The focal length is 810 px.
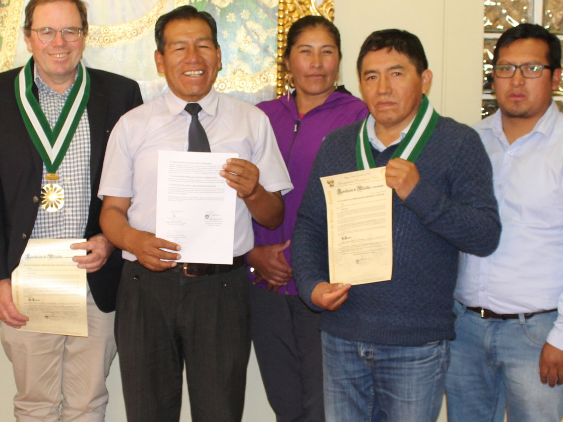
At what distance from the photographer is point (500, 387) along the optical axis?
9.23ft

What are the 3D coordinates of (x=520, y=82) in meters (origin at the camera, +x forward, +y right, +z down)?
(2.64, 0.75, -0.40)

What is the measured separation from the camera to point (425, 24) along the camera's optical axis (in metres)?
3.54

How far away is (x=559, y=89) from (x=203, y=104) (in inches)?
67.4

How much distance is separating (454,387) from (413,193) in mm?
779

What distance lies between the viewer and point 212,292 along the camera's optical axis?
2773 mm

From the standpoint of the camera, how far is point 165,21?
2.78 meters

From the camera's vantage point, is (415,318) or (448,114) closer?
(415,318)

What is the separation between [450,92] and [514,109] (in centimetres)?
92

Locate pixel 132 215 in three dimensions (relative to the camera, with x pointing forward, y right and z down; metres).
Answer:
(2.80, -0.52, 0.02)

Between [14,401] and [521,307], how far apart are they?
6.15 ft

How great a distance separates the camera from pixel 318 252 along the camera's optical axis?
2.69 metres

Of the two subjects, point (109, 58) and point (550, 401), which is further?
point (109, 58)

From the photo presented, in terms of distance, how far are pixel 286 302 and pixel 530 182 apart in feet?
3.13

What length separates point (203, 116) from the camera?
2.83 meters

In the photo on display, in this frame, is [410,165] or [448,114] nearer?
[410,165]

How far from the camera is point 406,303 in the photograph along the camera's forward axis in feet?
8.36

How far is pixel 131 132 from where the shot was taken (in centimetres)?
281

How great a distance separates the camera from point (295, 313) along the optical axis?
3.00 meters

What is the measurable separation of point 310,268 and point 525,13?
5.65ft

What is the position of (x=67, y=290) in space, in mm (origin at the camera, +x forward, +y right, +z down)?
(2851, -765, 286)
